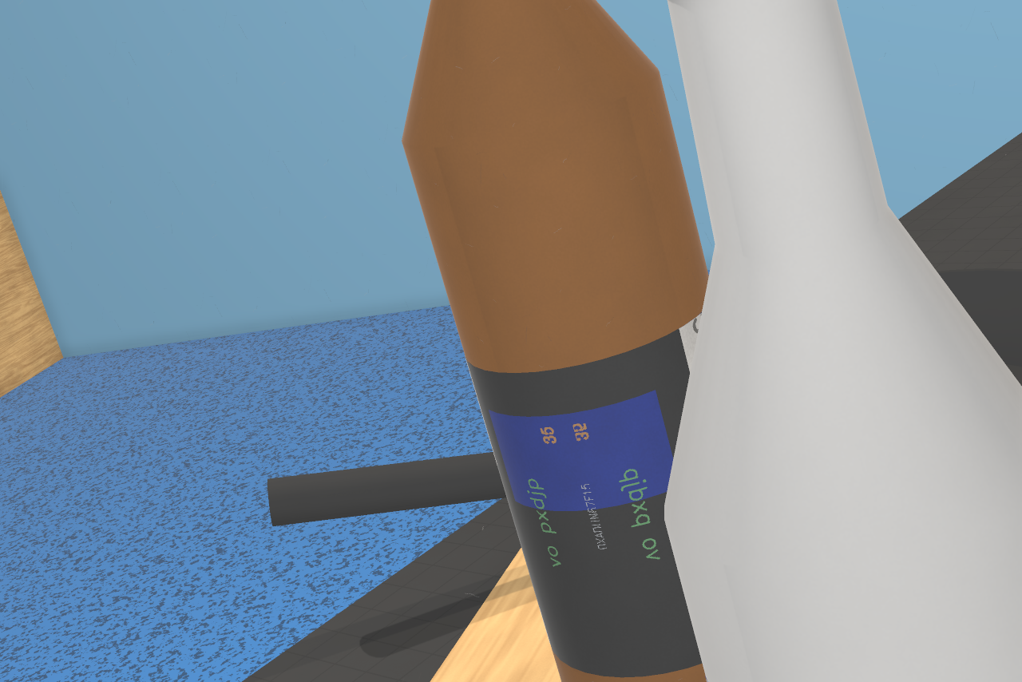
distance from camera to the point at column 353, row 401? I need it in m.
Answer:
3.12 metres
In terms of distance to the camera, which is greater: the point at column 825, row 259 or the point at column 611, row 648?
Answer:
the point at column 611, row 648
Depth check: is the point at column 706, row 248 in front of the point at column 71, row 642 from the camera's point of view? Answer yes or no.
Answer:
no
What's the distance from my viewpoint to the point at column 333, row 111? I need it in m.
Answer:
3.50 metres
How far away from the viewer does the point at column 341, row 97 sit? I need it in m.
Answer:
3.48 metres
